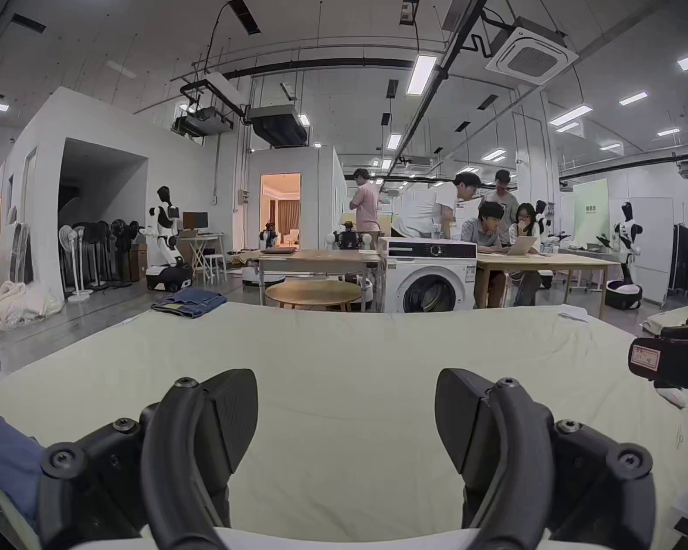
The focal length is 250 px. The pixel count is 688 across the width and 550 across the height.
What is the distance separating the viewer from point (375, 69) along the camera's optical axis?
15.717 feet

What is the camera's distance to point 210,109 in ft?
13.011

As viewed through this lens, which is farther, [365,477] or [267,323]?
[267,323]

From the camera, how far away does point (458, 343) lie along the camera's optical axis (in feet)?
2.263

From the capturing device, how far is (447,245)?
55.17 inches

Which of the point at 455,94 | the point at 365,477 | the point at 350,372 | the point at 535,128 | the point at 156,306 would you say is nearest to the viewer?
the point at 365,477

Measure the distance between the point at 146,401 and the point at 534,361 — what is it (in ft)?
3.032

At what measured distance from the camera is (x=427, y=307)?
1.534m

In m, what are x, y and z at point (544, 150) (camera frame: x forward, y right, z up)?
(4.647, 5.429, 3.231)

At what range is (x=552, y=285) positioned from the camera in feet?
11.842

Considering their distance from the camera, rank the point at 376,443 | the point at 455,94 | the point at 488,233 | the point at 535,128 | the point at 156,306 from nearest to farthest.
1. the point at 376,443
2. the point at 156,306
3. the point at 488,233
4. the point at 535,128
5. the point at 455,94

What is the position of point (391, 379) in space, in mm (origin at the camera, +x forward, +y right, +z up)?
(526, 108, -239)

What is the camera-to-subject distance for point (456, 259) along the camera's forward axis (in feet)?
4.616

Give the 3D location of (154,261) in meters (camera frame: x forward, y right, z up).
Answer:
(3.743, -3.533, 0.197)

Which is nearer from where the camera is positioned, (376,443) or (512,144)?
(376,443)

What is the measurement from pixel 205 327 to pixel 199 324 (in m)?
0.040

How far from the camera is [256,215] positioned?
6.226 metres

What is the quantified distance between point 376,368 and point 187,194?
229.60 inches

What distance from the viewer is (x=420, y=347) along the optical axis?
68.6 centimetres

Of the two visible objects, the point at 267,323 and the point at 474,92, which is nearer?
the point at 267,323

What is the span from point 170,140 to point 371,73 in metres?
5.144

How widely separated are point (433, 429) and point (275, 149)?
272.49 inches

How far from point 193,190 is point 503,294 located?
6158 mm
